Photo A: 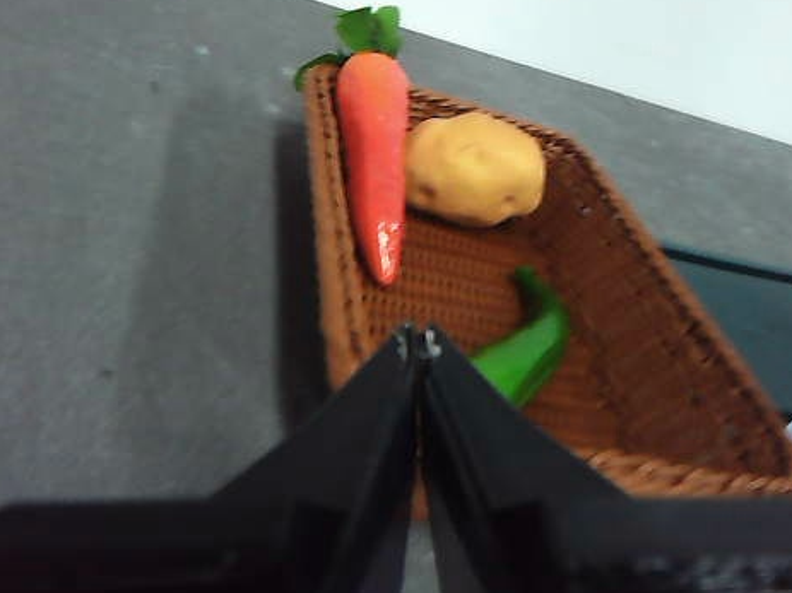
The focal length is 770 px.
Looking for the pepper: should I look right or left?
right
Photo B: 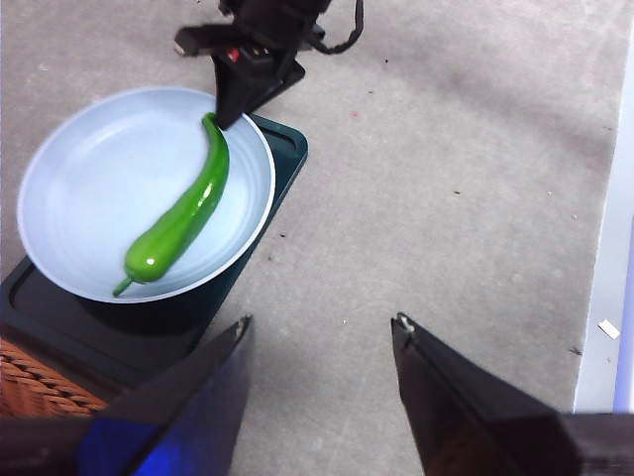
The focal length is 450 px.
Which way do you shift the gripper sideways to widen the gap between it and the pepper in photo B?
right
